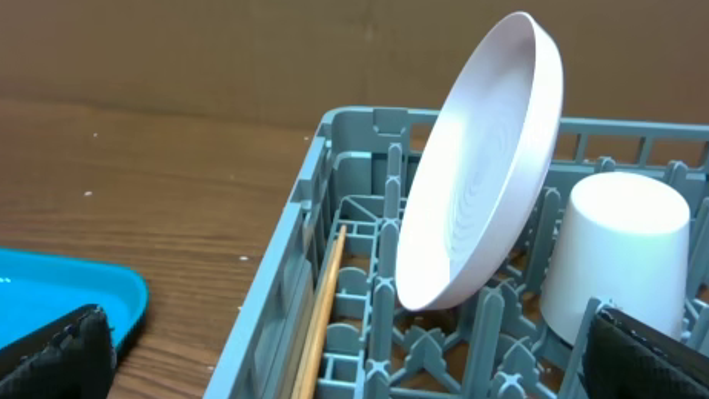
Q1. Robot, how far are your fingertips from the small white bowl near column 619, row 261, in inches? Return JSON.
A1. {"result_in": 8.2}

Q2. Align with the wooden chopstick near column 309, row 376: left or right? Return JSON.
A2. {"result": "left"}

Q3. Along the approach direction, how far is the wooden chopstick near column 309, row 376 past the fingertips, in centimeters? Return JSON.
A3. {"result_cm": 11.7}

